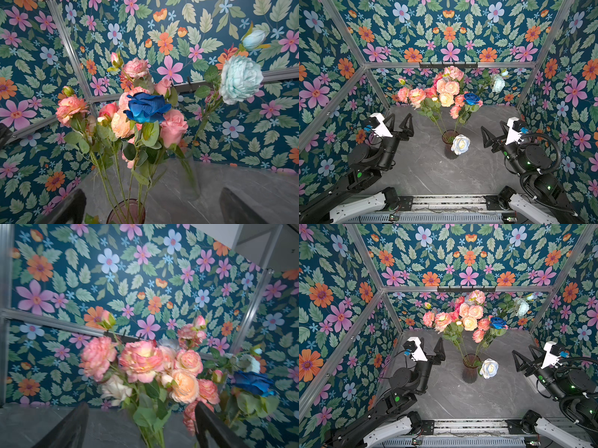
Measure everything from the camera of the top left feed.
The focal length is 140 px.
### Estimate how far from the lens the pale blue-white peony @ (240, 80) is. Answer in inches. Format: JSON
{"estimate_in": 9}

### Estimate how far from the lens the deep blue rose @ (146, 108) is. Answer in inches. Format: JSON
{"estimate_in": 7}

### Is my end effector aligned on the deep blue rose @ (146, 108) inside 1.1 inches? Format: JSON
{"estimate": true}

### Tell me the sideways distance I'd have to cover to line up with the pale blue-white peony @ (240, 80). Answer in inches. Format: JSON Count right as positive.
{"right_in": 6}

